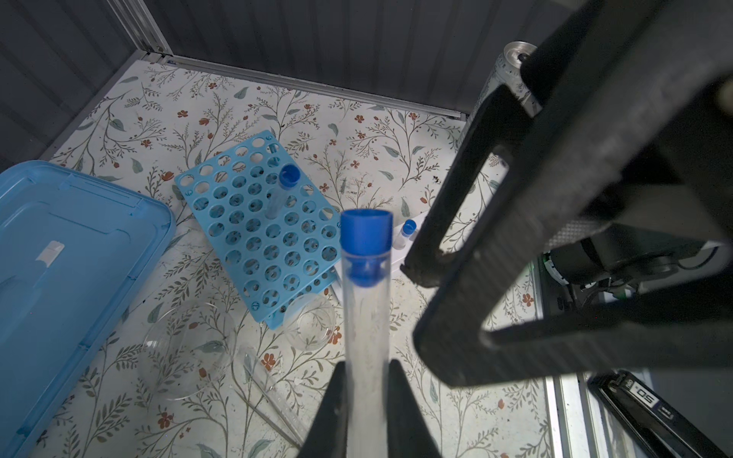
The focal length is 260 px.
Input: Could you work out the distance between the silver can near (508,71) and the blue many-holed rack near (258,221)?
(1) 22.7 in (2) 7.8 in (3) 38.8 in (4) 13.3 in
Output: (4) 13.3 in
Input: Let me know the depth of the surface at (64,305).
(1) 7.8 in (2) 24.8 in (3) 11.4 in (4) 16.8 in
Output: (3) 11.4 in
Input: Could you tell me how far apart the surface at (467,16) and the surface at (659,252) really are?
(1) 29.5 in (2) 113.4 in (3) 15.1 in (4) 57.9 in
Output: (3) 15.1 in
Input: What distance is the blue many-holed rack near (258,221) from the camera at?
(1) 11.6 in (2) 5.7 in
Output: (1) 11.6 in
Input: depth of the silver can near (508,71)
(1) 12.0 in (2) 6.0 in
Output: (1) 12.0 in
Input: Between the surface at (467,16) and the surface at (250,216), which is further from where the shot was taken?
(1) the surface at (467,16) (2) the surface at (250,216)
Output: (1) the surface at (467,16)
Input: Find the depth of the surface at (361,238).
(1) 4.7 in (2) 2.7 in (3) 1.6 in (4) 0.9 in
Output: (2) 2.7 in
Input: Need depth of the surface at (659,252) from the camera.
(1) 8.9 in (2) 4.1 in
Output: (1) 8.9 in
